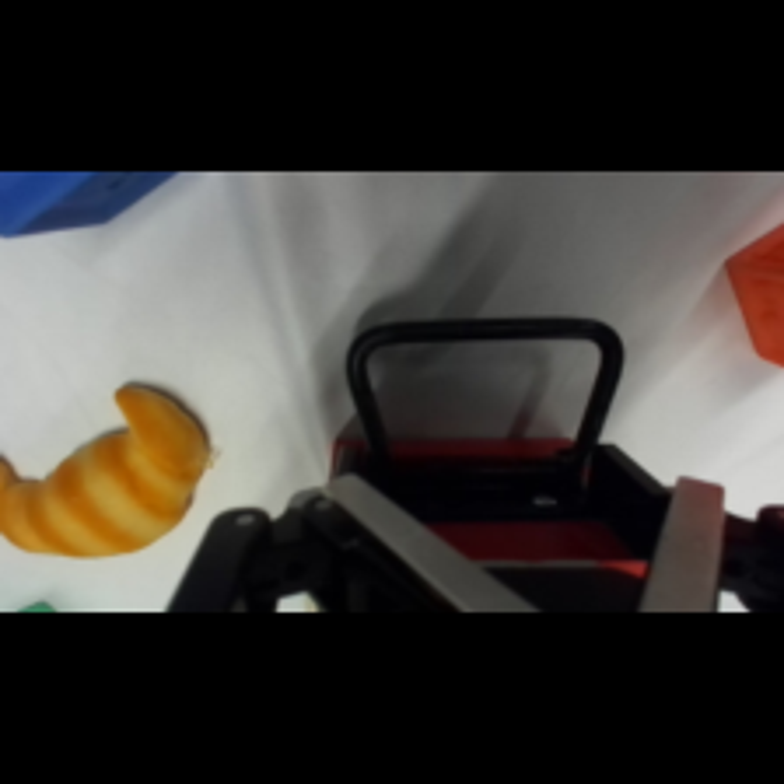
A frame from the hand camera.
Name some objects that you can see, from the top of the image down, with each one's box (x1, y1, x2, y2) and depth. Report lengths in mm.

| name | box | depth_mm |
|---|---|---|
| blue plastic block | [0, 172, 175, 238] | 115 |
| toy croissant | [0, 385, 210, 560] | 185 |

